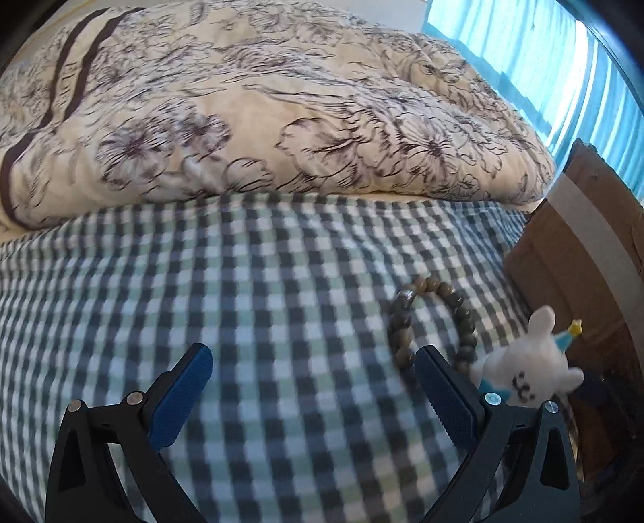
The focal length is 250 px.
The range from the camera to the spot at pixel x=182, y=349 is 113 mm.
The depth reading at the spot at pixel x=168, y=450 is 79 mm.
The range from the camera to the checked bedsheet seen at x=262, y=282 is 147 mm.
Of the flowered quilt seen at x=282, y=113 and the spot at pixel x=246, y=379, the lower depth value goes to the spot at pixel x=246, y=379.
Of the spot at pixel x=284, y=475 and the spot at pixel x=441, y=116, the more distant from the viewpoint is the spot at pixel x=441, y=116.
